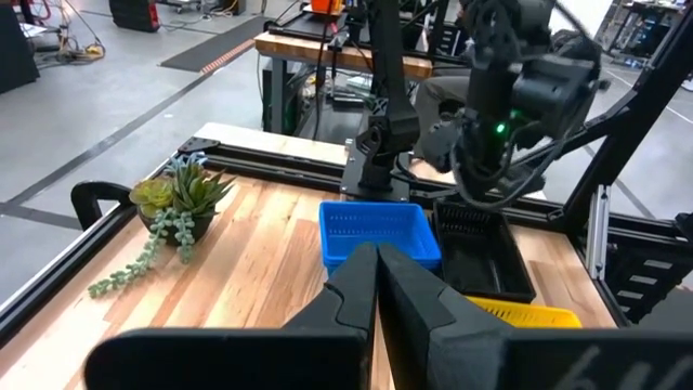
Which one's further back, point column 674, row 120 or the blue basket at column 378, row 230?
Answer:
point column 674, row 120
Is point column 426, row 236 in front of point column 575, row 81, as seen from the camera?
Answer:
No
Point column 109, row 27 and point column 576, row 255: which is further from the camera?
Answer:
point column 109, row 27
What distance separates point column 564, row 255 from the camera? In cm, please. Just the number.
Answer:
58.7
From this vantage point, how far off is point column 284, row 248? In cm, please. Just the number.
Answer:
52.1
